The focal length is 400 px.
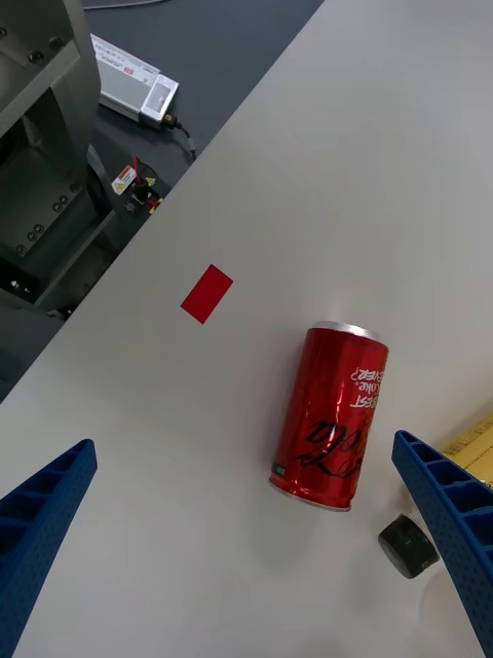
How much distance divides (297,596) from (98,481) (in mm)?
155

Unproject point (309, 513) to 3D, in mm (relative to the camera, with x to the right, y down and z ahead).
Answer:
(44, 126, 275)

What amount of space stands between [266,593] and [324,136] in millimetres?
323

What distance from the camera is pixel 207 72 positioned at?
112.6cm

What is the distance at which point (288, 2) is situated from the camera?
3.949 ft

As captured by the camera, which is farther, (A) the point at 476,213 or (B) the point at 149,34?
(B) the point at 149,34

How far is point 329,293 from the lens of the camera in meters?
0.289

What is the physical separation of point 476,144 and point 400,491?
0.942 feet

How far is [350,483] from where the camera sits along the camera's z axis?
22.9 cm

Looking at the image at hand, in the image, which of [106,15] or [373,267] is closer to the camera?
[373,267]

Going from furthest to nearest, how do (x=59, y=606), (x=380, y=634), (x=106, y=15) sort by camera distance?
(x=106, y=15), (x=380, y=634), (x=59, y=606)

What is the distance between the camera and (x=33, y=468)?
23.4cm

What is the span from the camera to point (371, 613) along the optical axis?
28.2 cm

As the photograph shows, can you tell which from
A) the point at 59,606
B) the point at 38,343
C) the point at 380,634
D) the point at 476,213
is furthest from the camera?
the point at 38,343

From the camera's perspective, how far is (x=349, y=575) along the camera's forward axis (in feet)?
0.917

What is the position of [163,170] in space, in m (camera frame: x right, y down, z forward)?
(-0.218, -0.428, 1.076)

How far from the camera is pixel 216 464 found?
0.261m

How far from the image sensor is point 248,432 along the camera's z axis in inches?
10.54

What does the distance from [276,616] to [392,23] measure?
450 mm

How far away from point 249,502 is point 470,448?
5.96 inches

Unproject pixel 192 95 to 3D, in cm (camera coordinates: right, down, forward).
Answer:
(-14.6, -65.2, 111.0)

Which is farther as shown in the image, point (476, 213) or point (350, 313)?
point (476, 213)

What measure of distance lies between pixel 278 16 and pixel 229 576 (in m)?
1.443
